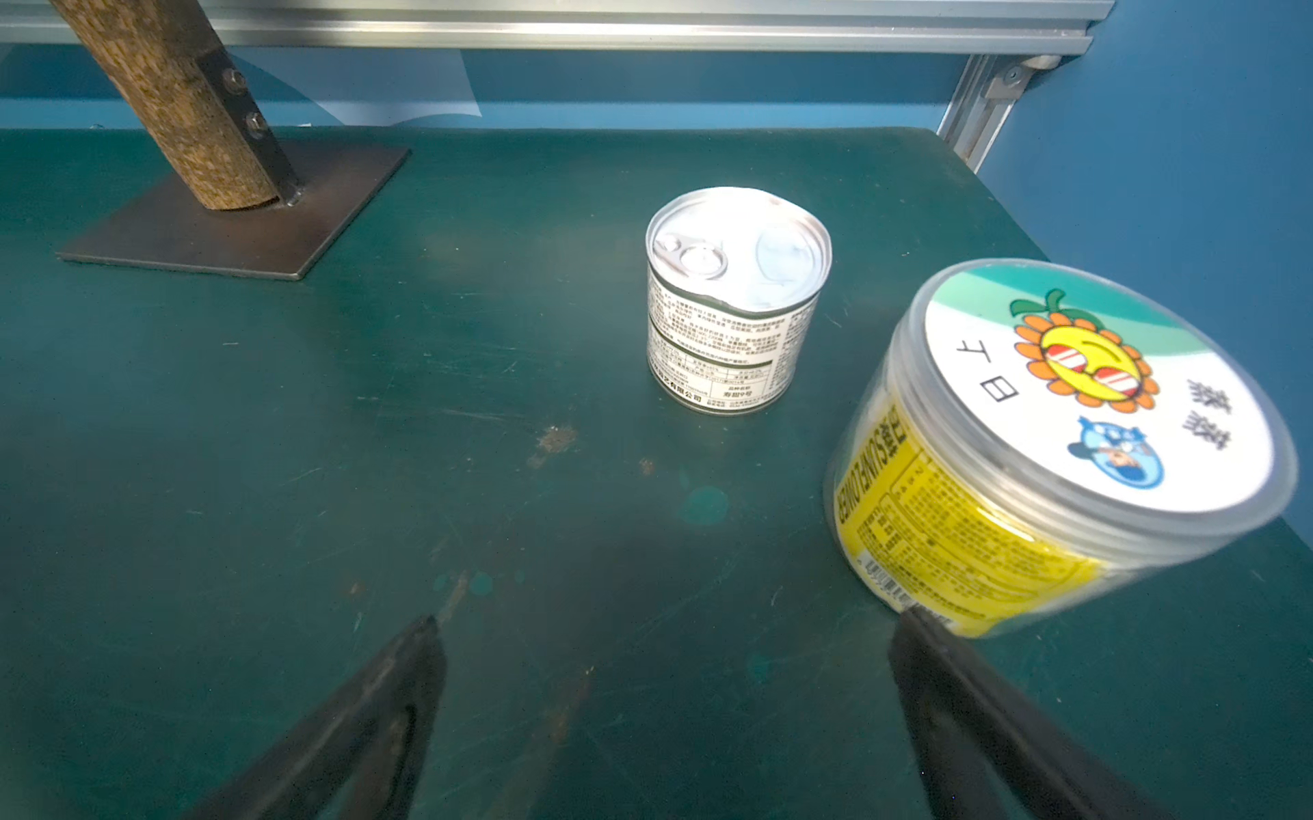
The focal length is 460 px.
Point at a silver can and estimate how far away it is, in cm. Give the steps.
Pixel: (736, 246)
Endpoints: (648, 302), (815, 299)
Size in the image = √((815 − 648)² + (302 − 299)²) = 167 px
Real size ≈ 6.7 cm
Distance = focal length × real size / size in the image = 460 × 6.7 / 167 = 18.5 cm
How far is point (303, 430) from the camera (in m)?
0.203
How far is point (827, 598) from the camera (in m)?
0.170
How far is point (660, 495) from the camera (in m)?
0.192
